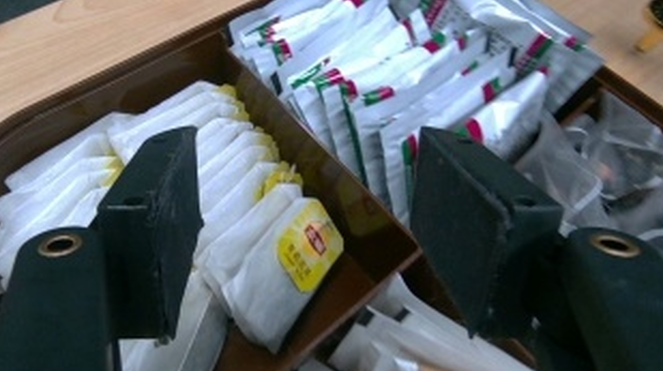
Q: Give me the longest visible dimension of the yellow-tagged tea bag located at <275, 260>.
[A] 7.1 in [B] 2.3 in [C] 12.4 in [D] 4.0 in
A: B
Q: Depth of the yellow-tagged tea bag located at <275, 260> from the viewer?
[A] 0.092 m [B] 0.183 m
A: B
